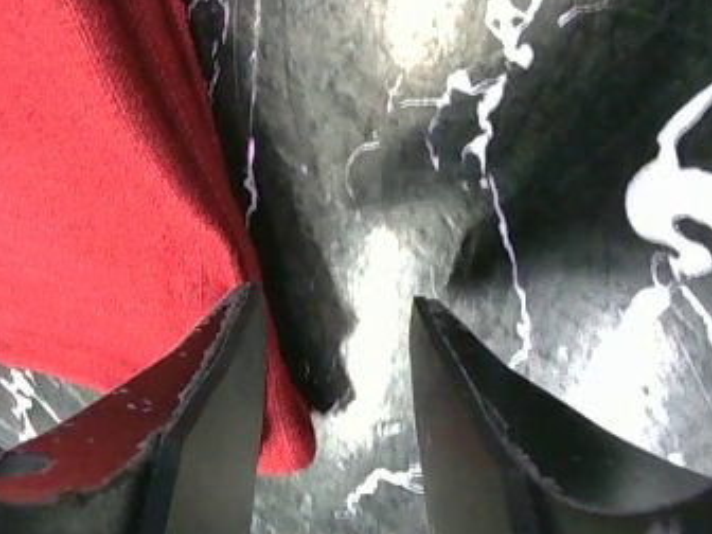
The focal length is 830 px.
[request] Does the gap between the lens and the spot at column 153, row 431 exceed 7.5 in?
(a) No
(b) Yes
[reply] a
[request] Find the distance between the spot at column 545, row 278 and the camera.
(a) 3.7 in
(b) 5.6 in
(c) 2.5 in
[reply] b
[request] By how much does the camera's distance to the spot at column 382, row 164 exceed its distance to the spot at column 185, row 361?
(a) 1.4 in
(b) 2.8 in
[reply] a
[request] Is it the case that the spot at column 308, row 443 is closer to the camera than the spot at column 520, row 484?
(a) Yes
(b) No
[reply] b
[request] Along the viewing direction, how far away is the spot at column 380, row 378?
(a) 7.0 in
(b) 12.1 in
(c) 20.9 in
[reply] a
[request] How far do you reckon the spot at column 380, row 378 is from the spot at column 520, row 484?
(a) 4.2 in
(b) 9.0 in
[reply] a
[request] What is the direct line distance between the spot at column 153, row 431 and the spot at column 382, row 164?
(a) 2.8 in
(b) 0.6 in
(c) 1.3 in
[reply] a
